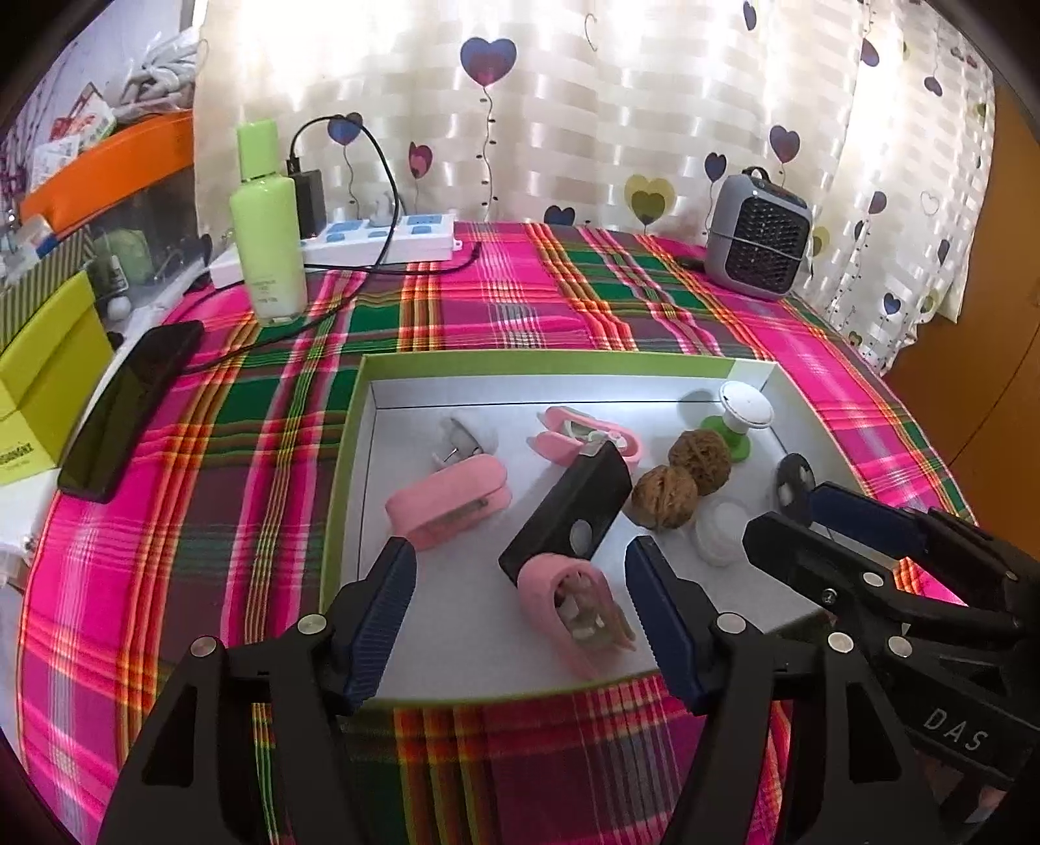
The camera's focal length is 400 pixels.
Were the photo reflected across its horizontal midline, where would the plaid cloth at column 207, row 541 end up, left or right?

left

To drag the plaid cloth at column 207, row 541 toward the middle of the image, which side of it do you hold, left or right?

right

